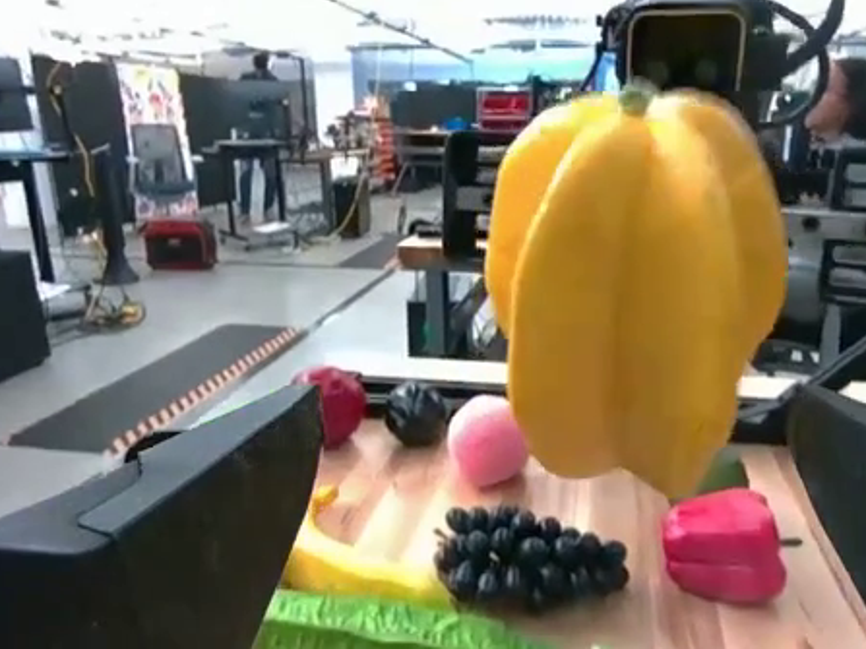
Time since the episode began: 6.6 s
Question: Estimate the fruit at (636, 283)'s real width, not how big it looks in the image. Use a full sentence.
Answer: For the fruit at (636, 283), the width is 6.3cm.

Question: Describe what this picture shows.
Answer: A yellow, ribbed star-fruit-like object is up close between two black gripper fingers, above a wooden surface with assorted fake-looking fruits and vegetables, in a large workshop-like room.

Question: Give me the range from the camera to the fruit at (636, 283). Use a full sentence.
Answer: The fruit at (636, 283) lies at roughly 11.9cm from the camera.

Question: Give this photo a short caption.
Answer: Robot gripper over assorted produce

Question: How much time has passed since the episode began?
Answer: 6.6 seconds

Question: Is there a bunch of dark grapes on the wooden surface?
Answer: Yes, a bunch of dark grapes is lying there.

